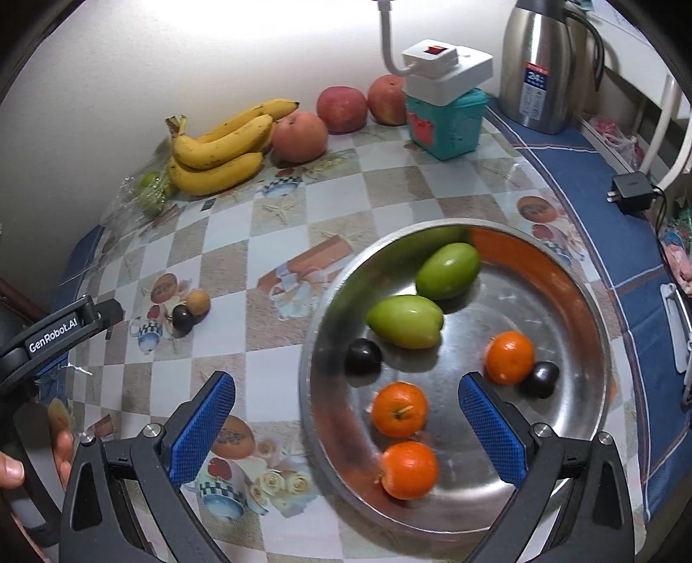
Operator: Let's figure out how wide the darker round fruit located at 363,354 is. Answer in a sentence.
Robot: The real width of the darker round fruit located at 363,354 is roughly 1.0 inches.
Operator: I need to know which of the darker round fruit located at 363,354 and the teal box is farther from the camera. Answer in a sentence.
Robot: Depth comparison of the darker round fruit located at 363,354 and the teal box: the farther is the teal box.
Operator: How far is the steel bowl from where the picture was taken? Answer in a sentence.
Robot: The steel bowl sits 7.4 inches from the camera.
Operator: If you measured straight from the small orange fruit located at 400,407 to the steel bowl located at 522,290 with a ruler, what would you get? Answer in a sentence.
Robot: A straight line from the small orange fruit located at 400,407 to the steel bowl located at 522,290 would be 5.7 inches long.
